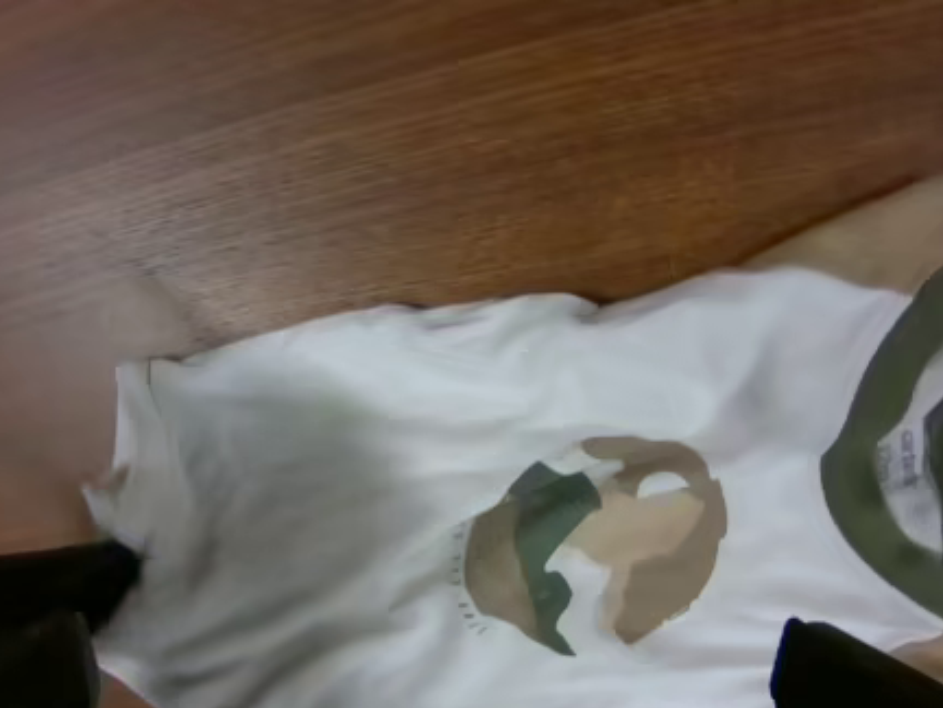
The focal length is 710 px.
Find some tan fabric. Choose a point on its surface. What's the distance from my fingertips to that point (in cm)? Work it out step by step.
Where the fingertips would meet: pixel (449, 651), depth ≈ 9.5 cm
Tan fabric: pixel (882, 248), depth ≈ 21.3 cm
Ahead = object depth - fingertip depth = 21.3 - 9.5 = 11.8 cm
Right of the fingertips ≈ 13.1 cm
Down from the fingertips ≈ -7.8 cm
Total distance = sqrt(ahead^2 + right^2 + down^2) = sqrt(11.8^2 + 13.1^2 + (-7.8)^2) = 19.3 cm
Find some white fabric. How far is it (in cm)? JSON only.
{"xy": [324, 444], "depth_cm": 26.9}
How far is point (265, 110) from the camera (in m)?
0.25
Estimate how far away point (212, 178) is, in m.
0.26
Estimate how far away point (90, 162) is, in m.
0.27
